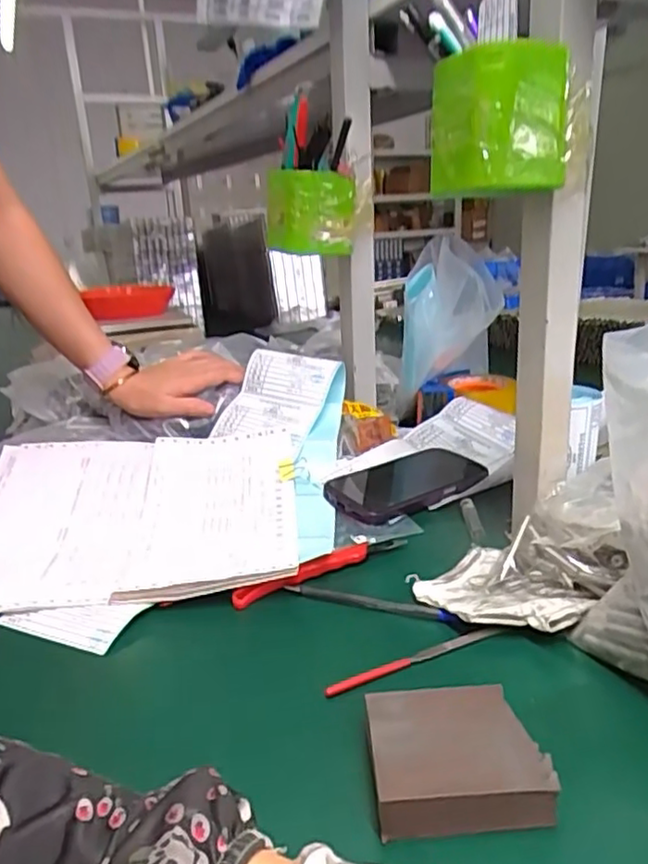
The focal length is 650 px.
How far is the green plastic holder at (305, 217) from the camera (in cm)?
67.7
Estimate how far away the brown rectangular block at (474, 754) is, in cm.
32.6
